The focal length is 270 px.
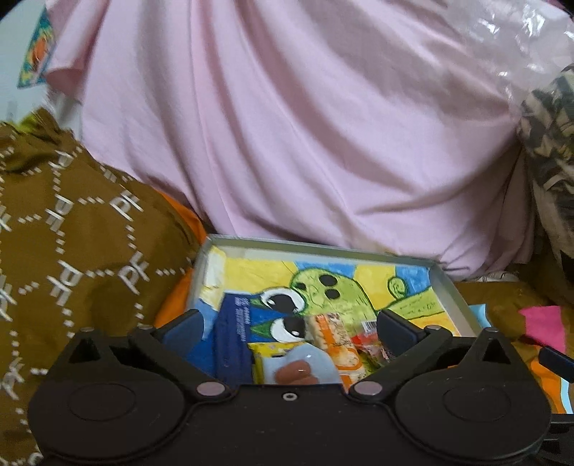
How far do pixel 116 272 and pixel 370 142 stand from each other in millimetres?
338

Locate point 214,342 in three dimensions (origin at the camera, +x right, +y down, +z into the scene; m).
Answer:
(-0.071, 0.089, 0.234)

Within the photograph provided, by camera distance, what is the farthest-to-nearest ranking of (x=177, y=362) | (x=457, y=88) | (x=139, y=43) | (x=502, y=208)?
(x=502, y=208) > (x=457, y=88) > (x=139, y=43) > (x=177, y=362)

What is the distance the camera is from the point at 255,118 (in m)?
0.321

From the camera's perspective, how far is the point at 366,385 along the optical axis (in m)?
0.062

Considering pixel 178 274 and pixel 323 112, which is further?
pixel 323 112

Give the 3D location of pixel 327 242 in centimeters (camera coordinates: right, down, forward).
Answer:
(5.1, -0.6, 36.8)

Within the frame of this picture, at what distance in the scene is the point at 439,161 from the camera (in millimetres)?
353

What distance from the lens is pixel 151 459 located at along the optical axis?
0.115ft

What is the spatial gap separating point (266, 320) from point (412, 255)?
24.2 centimetres

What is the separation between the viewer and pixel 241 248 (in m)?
0.342

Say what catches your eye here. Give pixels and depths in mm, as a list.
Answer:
- red packet [366,341]: 252 mm
- shallow grey-rimmed tray [323,247]: 359 mm
- pale blue sausage packet [298,366]: 208 mm
- orange-and-white packet [337,341]: 237 mm
- dark blue packet [233,344]: 234 mm

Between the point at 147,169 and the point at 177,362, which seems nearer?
the point at 177,362

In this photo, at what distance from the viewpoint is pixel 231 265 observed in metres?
0.332

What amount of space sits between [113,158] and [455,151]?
0.521 m

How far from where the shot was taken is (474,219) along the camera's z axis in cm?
39.6

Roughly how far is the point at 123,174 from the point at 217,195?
0.128 meters

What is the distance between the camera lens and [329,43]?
298mm
